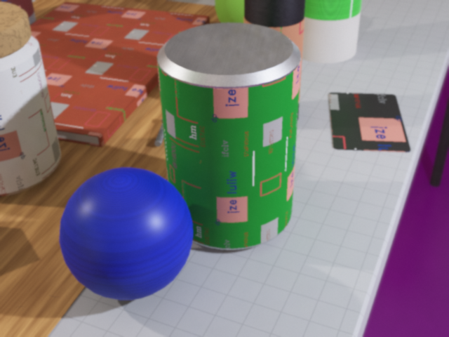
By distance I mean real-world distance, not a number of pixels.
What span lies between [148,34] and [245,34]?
0.28m

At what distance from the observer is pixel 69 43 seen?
22.40 inches

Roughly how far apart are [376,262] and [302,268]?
4.1 cm

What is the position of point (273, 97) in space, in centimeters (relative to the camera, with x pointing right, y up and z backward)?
(2.4, 3.4, -29.4)

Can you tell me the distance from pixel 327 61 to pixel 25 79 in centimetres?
28.6

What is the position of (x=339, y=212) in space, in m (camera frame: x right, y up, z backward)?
(0.071, -0.027, -0.373)

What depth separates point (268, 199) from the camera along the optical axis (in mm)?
328

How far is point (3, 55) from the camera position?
1.126 ft

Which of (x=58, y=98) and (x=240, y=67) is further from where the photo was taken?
(x=58, y=98)

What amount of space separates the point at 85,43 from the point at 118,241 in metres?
0.34

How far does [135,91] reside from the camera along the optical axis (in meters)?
0.49

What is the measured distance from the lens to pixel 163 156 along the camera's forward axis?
0.43m

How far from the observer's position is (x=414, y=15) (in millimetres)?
642

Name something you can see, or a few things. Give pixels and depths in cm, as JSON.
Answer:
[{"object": "card", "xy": [367, 123], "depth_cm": 45.9}, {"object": "ball", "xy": [125, 234], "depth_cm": 27.6}]

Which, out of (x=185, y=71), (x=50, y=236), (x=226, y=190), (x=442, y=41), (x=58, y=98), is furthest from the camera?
(x=442, y=41)

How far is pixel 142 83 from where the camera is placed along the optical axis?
50.0cm

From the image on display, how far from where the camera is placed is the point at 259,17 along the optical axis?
40.7cm

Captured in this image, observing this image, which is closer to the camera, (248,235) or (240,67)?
(240,67)
